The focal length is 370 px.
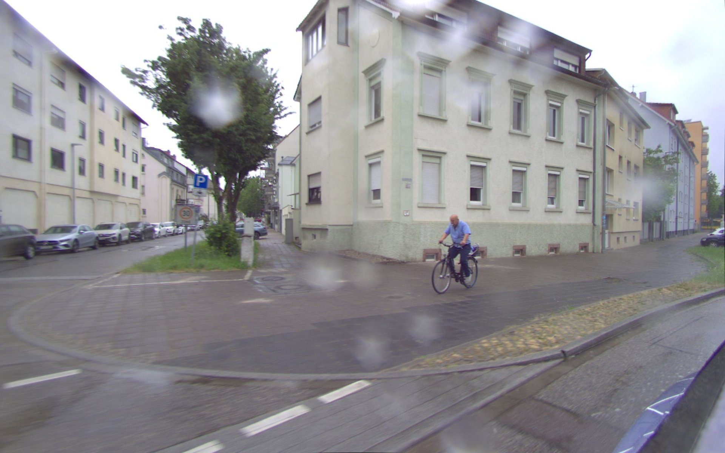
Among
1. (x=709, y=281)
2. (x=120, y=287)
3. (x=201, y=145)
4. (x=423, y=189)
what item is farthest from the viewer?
(x=423, y=189)

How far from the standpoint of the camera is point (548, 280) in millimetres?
9810

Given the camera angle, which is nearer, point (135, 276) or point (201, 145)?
point (135, 276)

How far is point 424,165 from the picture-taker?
1470cm

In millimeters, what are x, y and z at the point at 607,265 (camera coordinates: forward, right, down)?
(13663, 9096, 1507)

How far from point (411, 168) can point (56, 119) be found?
26.6 metres

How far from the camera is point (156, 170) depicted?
56.5 m

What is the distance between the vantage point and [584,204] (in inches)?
808

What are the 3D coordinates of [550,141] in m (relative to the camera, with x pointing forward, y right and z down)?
(18.36, 9.44, -3.80)

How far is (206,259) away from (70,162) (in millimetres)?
23038

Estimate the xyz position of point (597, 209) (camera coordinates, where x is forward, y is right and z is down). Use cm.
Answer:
(2025, 1296, -66)

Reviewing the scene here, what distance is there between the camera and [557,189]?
18.9 meters

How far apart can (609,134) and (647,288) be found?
1562 centimetres

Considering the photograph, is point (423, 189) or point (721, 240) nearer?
point (423, 189)

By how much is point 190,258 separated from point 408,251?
297 inches

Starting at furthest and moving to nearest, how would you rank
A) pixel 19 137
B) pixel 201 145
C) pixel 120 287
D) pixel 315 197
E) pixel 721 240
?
pixel 721 240
pixel 19 137
pixel 315 197
pixel 201 145
pixel 120 287

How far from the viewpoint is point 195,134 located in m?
12.6

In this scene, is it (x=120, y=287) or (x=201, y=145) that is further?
(x=201, y=145)

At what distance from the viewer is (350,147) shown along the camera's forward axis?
1700 cm

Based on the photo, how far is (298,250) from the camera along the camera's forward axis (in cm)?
1844

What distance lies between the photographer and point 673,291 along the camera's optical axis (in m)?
8.02

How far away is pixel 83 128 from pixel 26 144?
759cm

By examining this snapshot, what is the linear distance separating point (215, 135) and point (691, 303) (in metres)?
13.6
